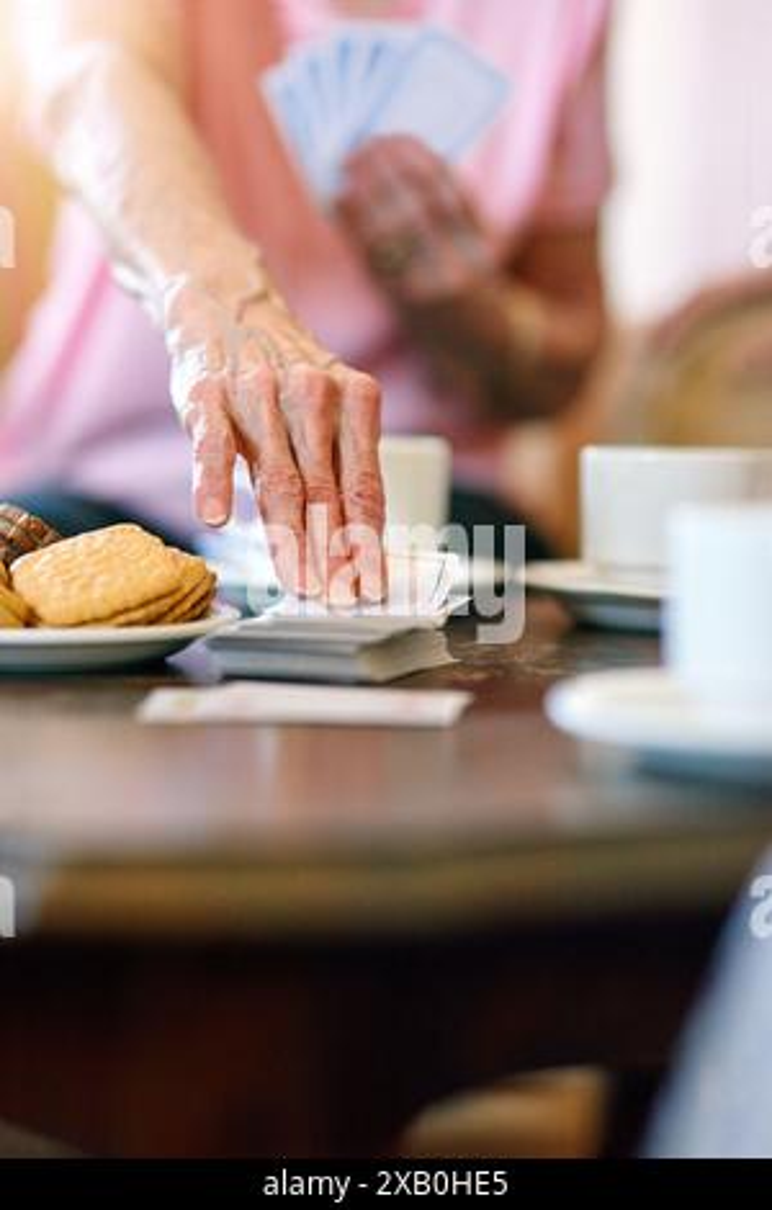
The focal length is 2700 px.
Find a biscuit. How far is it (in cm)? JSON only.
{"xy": [99, 577], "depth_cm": 83.9}
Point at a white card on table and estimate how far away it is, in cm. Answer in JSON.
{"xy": [304, 706], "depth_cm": 77.8}
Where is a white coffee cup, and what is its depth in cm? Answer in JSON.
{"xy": [415, 490], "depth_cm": 111.0}
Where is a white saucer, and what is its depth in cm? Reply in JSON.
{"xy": [598, 595], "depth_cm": 96.7}
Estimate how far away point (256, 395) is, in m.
0.899
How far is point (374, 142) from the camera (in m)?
1.553
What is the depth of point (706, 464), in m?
0.964
